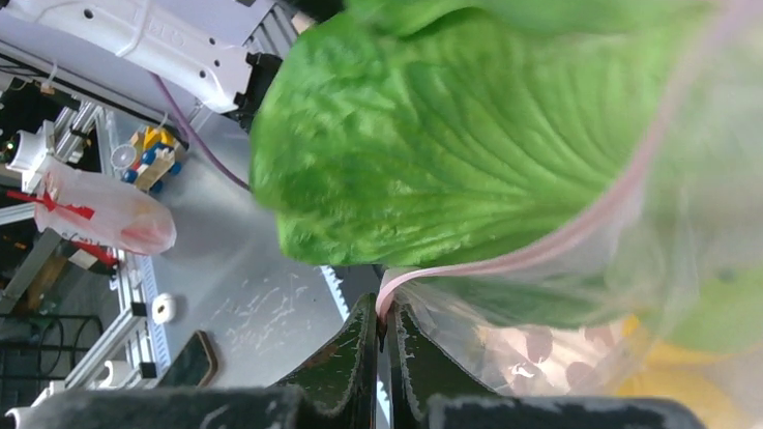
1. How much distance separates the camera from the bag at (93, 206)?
It's 68.1 centimetres away.
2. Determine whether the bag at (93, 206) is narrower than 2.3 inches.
no
